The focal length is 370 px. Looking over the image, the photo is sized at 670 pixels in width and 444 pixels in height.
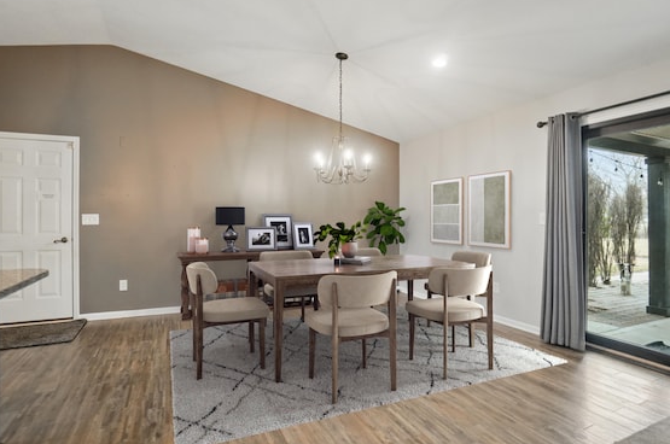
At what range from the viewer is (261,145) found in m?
5.00

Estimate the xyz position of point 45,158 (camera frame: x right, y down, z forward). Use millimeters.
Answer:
(-3189, -697, 3997)

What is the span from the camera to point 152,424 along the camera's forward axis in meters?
2.09

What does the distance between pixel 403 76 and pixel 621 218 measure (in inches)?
93.8

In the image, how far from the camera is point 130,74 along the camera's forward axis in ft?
14.2

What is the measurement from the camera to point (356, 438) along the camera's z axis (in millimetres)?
1988

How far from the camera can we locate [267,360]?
3.08m

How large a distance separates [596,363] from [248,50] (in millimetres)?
4275

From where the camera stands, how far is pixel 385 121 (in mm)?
5192

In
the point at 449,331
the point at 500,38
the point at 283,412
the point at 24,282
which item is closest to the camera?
the point at 24,282

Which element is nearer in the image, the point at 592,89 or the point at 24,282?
the point at 24,282

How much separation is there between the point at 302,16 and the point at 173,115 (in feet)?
7.50

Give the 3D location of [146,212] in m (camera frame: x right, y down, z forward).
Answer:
(-2.26, -0.11, 4.41)

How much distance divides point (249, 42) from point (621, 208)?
377 cm

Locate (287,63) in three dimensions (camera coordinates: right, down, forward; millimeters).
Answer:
(-516, -1722, 4029)

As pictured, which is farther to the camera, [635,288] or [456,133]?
[456,133]

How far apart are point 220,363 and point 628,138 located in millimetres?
3896

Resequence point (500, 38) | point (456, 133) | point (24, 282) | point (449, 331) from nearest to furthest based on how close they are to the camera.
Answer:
point (24, 282), point (500, 38), point (449, 331), point (456, 133)

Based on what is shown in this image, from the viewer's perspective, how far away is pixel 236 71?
4438 mm

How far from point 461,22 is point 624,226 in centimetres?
226

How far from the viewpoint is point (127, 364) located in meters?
2.93

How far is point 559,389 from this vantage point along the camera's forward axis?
8.57ft

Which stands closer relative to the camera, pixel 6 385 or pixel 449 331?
pixel 6 385
